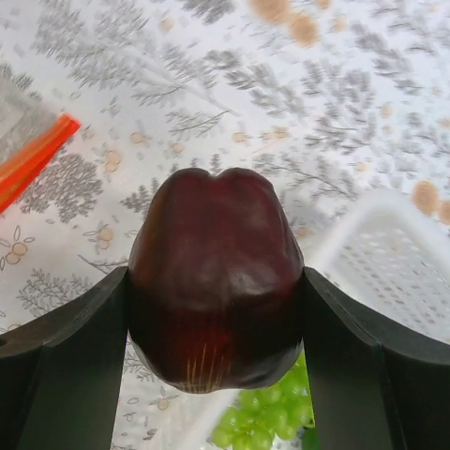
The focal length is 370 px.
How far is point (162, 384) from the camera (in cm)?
30.6
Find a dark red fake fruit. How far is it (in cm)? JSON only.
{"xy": [215, 277], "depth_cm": 12.0}
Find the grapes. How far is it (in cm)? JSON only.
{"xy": [268, 422], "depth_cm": 30.8}
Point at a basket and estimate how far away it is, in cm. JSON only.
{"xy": [427, 281], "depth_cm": 30.0}
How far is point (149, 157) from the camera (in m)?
0.296
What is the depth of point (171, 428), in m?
0.309
